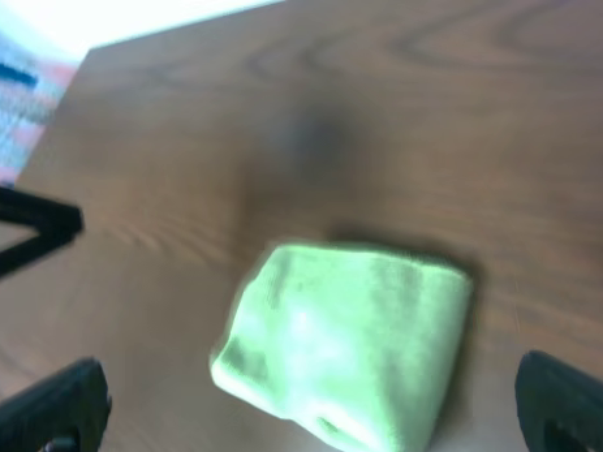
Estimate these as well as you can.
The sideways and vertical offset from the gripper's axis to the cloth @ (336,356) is 19 mm right and 91 mm down.
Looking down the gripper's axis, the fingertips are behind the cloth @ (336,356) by 116 mm.
